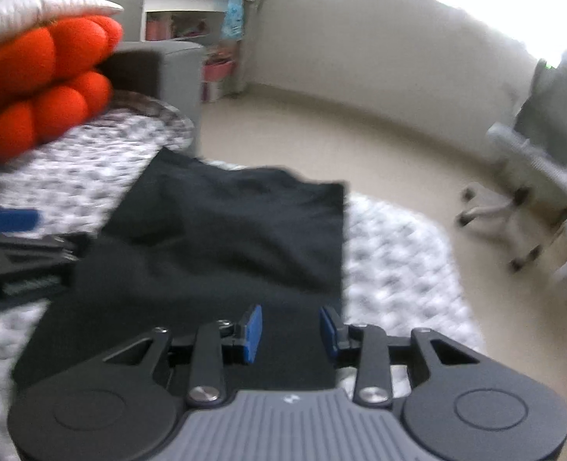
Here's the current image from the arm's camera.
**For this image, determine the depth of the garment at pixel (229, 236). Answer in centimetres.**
Roughly 25.0 centimeters.

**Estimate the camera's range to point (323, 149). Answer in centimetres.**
Its depth is about 142.7 centimeters.

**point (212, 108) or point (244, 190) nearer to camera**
Point (244, 190) is closest.

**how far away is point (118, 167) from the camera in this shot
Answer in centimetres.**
Roughly 34.1 centimeters from the viewpoint.

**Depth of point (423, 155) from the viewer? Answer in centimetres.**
Estimated at 164.9 centimeters.

